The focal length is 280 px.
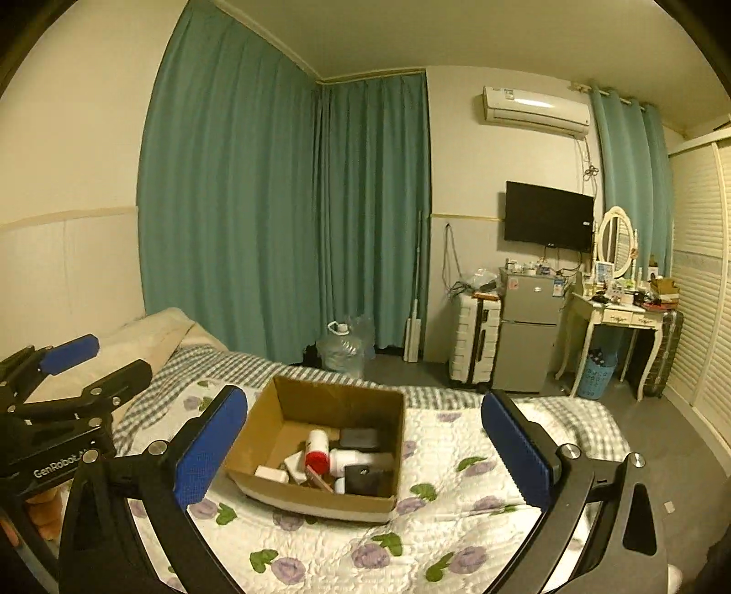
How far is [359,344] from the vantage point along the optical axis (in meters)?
1.75

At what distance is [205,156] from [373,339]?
71.19 inches

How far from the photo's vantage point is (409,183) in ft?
6.67

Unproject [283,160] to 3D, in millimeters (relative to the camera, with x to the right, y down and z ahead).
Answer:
(-566, -1017, 1703)

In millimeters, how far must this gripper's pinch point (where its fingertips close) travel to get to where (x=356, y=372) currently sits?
1673

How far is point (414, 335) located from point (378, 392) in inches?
74.32

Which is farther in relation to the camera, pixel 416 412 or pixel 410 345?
pixel 410 345

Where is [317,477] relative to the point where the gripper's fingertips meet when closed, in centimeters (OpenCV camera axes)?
(-6.4, 18.7, 18.9)

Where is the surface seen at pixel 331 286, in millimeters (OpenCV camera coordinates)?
(-287, -180, 2411)

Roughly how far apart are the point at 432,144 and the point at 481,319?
4.554 feet

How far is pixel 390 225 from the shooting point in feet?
7.12

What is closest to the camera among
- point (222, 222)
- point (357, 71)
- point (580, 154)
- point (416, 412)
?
point (416, 412)

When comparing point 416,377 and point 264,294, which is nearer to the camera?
point 264,294

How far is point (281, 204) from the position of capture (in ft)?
5.81

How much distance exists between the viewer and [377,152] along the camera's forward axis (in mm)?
2060

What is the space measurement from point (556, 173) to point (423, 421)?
2.12 meters

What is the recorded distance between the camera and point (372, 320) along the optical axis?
230.4 cm

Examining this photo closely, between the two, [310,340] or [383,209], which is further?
[310,340]

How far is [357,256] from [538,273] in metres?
1.41

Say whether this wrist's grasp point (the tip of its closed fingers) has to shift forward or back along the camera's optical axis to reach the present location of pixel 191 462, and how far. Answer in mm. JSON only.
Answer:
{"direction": "back", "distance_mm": 70}

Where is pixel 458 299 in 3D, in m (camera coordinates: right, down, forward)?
(0.593, -0.049, 1.737)

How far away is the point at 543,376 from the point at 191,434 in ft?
6.72

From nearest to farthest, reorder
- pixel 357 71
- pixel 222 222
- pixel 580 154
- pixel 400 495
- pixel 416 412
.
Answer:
pixel 400 495 < pixel 416 412 < pixel 222 222 < pixel 580 154 < pixel 357 71

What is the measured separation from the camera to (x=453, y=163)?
1.87 m

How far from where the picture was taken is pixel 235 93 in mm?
1123

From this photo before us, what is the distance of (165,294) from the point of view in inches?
40.06

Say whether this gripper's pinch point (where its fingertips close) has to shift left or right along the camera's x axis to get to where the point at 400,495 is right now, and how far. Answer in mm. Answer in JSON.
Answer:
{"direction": "right", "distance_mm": 52}
